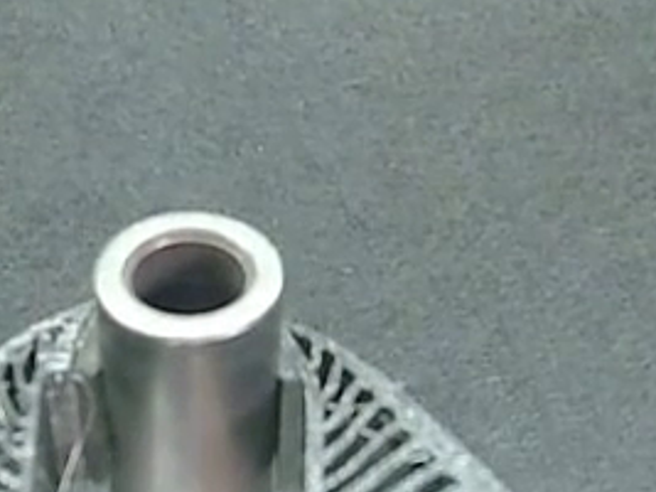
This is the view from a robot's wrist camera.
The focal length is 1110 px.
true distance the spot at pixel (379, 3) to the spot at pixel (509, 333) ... 8.8 cm
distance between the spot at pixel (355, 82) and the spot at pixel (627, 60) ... 7.5 cm
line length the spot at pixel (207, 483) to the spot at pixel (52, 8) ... 17.1 cm
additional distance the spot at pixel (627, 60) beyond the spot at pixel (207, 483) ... 17.6 cm
